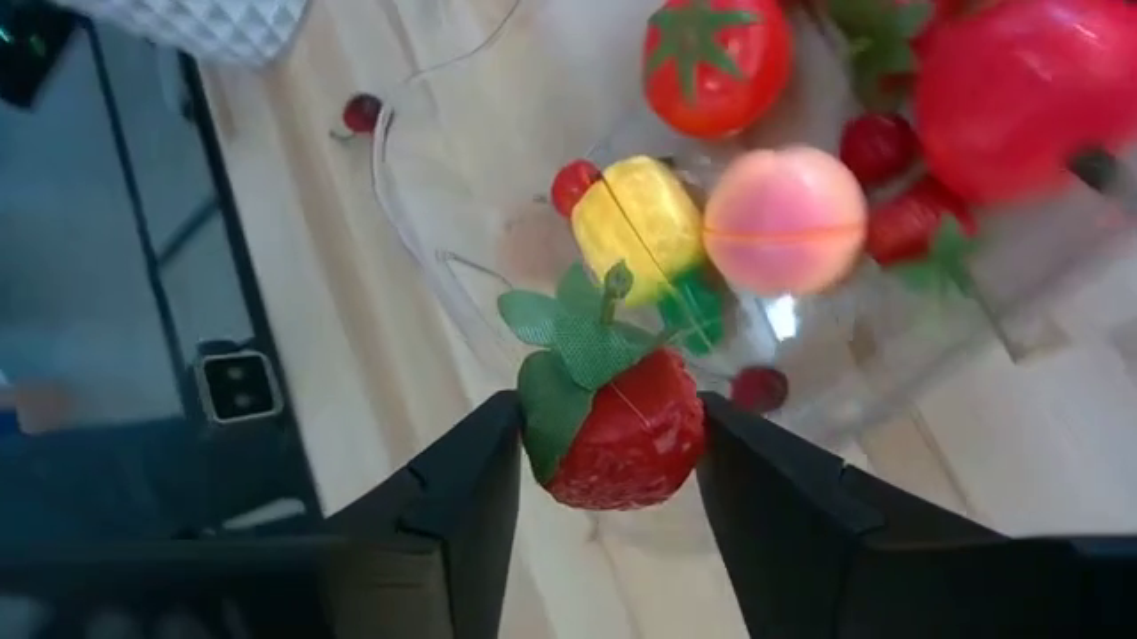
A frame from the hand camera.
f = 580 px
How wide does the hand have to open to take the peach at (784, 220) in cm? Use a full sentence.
The real width of the peach at (784, 220) is roughly 5.1 centimetres.
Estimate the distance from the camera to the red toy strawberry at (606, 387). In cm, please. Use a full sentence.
The image puts the red toy strawberry at (606, 387) at a depth of 9.5 centimetres.
